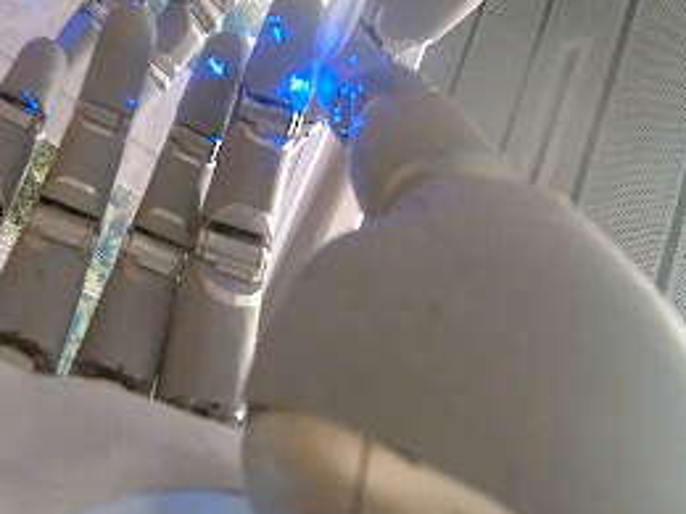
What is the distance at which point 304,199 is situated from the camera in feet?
2.76

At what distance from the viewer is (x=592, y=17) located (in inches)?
66.90

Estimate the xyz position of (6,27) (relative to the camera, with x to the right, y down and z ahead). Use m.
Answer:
(-0.319, -0.204, 0.501)

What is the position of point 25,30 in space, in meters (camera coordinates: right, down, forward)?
(-0.307, -0.205, 0.514)

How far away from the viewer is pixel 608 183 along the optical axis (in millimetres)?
1510

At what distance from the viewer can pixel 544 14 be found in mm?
1770

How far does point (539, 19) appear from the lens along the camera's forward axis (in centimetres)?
177.1

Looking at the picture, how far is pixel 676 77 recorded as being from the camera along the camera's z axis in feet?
5.03

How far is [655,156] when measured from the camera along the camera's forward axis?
58.63 inches

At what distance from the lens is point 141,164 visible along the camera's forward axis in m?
0.64

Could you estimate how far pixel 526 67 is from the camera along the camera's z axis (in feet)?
5.68
